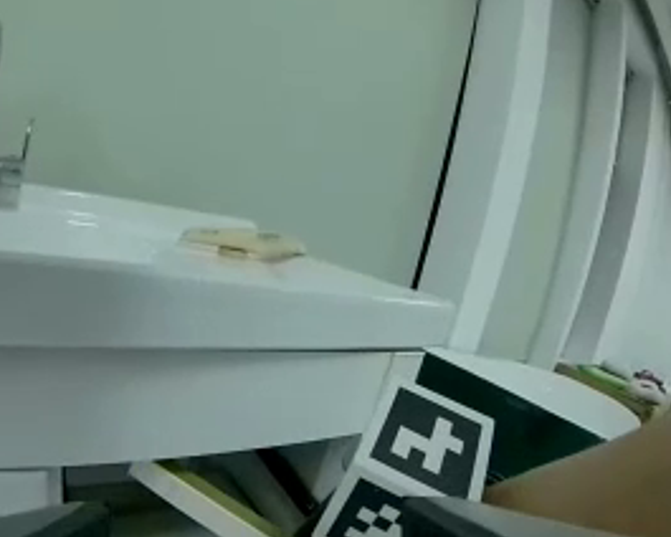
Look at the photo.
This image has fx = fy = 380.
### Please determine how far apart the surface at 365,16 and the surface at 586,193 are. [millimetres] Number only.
1520

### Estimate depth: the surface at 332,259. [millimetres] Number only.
1123

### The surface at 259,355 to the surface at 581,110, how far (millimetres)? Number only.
2345

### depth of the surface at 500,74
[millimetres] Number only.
1276

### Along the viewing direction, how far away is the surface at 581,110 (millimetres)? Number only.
1903

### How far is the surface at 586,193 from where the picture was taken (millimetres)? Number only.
1880

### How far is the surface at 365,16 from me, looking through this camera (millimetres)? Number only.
1017

